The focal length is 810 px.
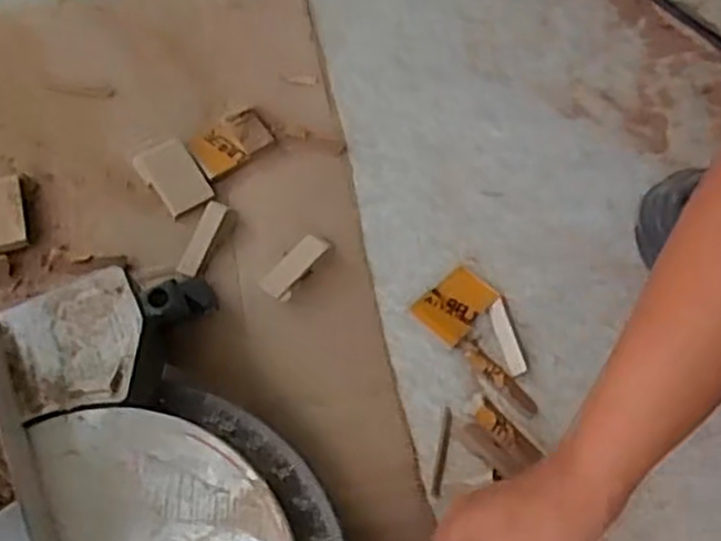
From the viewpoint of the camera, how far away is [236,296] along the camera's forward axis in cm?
65.0

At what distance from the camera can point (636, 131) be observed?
2.400ft

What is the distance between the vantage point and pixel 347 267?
2.182 feet

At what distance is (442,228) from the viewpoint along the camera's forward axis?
68.4cm

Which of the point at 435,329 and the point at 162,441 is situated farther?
the point at 435,329

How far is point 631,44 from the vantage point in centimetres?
77.6

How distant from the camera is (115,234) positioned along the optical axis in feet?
2.218

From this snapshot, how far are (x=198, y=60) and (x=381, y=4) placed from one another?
0.613ft

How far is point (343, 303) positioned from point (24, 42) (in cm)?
40.5

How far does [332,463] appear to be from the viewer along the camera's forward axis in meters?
0.592

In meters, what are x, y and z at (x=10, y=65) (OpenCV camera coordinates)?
(-0.327, -0.191, 0.753)

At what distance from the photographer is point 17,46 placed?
763 mm

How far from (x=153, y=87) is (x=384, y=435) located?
1.256ft

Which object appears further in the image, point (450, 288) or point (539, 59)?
point (539, 59)

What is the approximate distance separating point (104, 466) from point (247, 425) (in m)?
0.097

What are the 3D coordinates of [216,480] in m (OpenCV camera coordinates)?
(-0.091, 0.132, 0.510)

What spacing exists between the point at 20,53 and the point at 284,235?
32.2cm

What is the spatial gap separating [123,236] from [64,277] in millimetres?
58

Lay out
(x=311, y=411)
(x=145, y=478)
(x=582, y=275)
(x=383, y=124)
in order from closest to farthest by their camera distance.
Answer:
(x=145, y=478) → (x=311, y=411) → (x=582, y=275) → (x=383, y=124)

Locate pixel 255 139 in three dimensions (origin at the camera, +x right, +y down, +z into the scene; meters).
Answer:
(-0.093, -0.116, 0.716)

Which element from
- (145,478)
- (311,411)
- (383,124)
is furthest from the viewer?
(383,124)

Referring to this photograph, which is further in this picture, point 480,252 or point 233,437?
point 480,252

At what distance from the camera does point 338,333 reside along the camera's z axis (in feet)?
2.100
